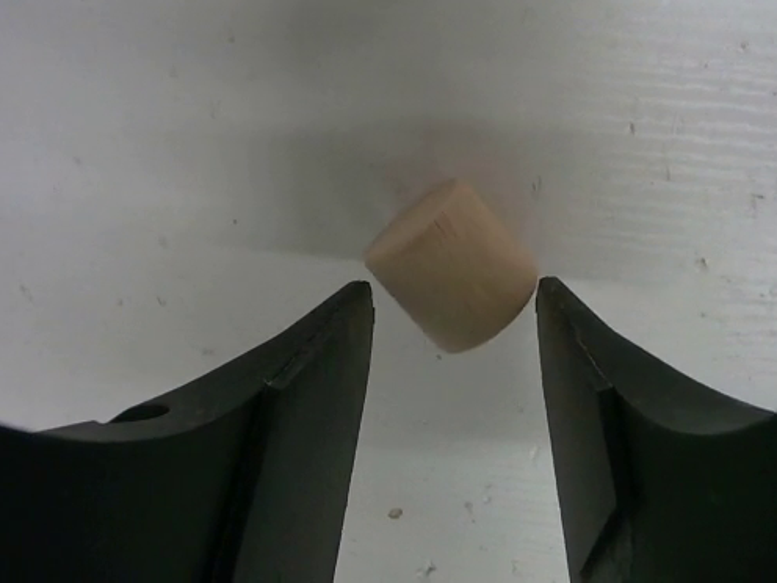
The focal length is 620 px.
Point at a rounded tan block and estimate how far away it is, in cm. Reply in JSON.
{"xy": [450, 262], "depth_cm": 13.8}
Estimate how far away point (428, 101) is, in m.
0.144
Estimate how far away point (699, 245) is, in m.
0.150
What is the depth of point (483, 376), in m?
0.172
